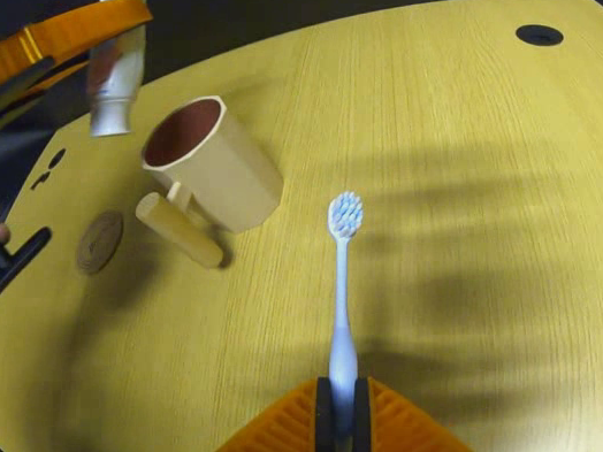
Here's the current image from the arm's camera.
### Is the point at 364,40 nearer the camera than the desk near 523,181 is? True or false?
false

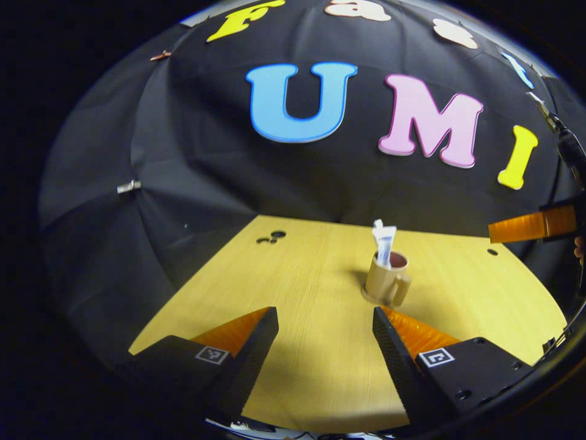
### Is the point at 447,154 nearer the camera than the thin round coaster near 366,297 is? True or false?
false

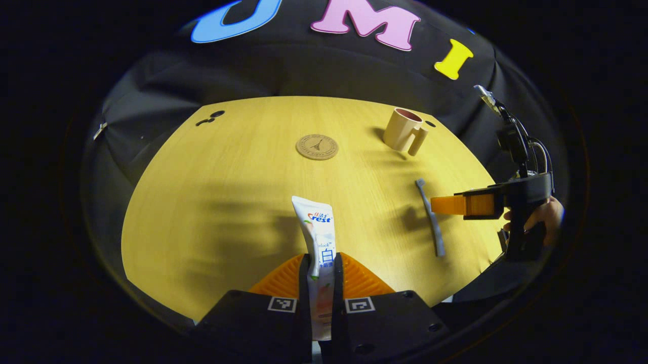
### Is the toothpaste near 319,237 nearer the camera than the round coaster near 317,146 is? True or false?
true

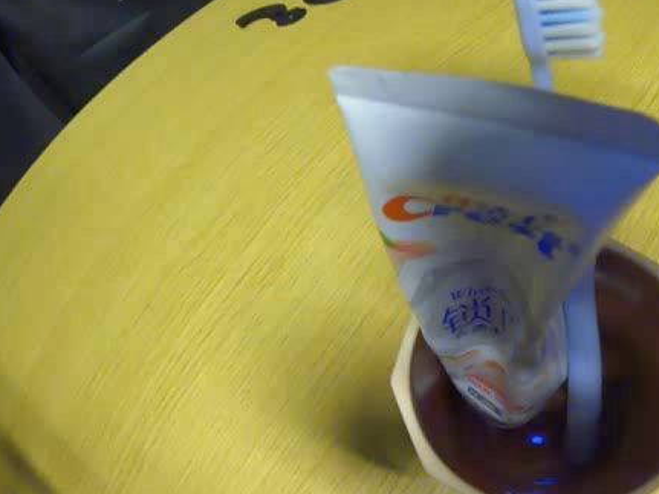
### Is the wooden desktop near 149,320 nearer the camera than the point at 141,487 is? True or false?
false

